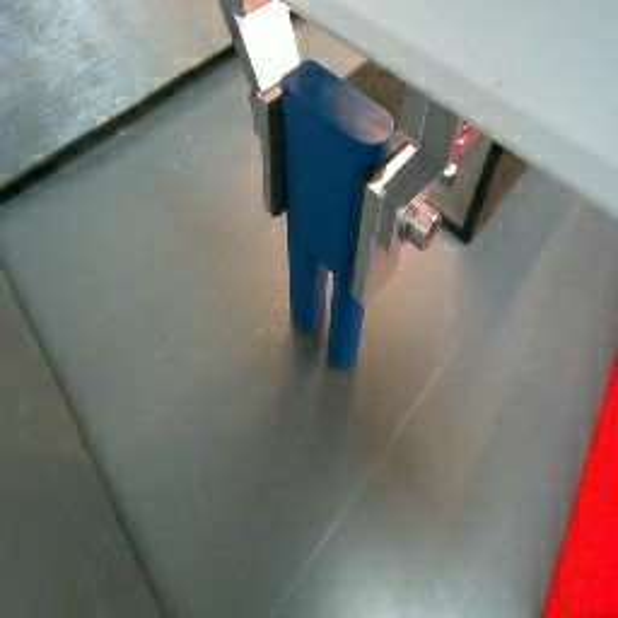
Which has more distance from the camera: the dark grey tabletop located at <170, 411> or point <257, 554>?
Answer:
the dark grey tabletop located at <170, 411>
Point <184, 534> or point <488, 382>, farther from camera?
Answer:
point <488, 382>
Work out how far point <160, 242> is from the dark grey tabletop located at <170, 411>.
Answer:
approximately 8.5 centimeters
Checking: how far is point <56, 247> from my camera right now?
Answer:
approximately 22.6 centimeters
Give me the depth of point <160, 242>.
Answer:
approximately 22.7 centimeters
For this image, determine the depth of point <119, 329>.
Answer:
approximately 20.0 centimeters
